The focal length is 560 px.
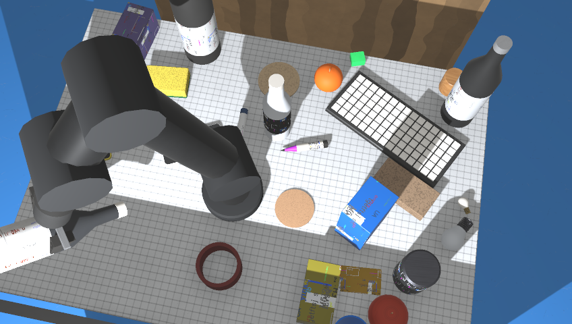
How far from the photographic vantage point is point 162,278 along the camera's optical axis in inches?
46.36

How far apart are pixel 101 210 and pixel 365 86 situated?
0.650 m

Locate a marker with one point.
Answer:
(307, 146)

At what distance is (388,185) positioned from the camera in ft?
4.002

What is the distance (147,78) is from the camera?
695 mm

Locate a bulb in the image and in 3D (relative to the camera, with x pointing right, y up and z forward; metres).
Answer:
[456,235], at (0.352, -0.151, 1.166)

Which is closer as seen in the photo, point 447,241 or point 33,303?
point 447,241

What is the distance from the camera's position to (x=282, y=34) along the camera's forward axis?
6.214ft

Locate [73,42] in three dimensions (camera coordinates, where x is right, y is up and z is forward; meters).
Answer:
(-0.828, 0.465, 2.199)

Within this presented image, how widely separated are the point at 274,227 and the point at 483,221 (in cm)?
103.3

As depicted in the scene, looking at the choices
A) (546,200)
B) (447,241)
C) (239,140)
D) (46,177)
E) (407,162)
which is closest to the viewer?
(46,177)

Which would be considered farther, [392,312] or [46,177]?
[392,312]

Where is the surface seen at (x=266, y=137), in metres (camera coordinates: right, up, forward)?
(-0.044, 0.056, 1.289)

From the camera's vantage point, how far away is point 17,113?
6.871 feet

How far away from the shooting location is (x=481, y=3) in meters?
1.554

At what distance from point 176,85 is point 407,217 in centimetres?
59.9

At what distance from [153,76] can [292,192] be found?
42.0 centimetres

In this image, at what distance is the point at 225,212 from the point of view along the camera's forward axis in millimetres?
1191

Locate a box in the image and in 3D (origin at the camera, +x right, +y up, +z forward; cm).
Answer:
(319, 293), at (6.5, -25.6, 109.9)

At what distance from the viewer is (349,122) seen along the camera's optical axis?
1288 mm
